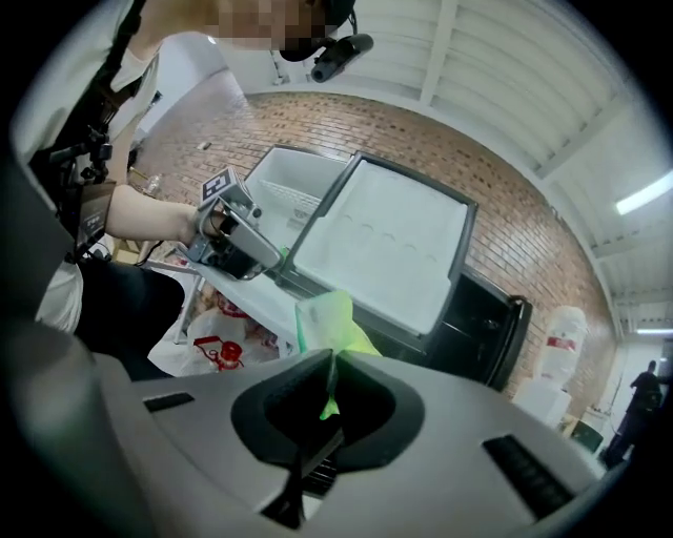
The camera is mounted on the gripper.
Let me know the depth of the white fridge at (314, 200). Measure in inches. Its depth is about 20.9 inches.
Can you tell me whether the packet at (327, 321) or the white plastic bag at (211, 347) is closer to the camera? The packet is closest.
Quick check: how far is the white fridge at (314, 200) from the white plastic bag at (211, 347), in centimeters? ~60.1 centimeters
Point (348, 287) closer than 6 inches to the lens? no
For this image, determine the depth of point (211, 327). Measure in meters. It's about 0.567 meters away.
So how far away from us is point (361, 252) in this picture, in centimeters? It's about 37.2 centimeters away.
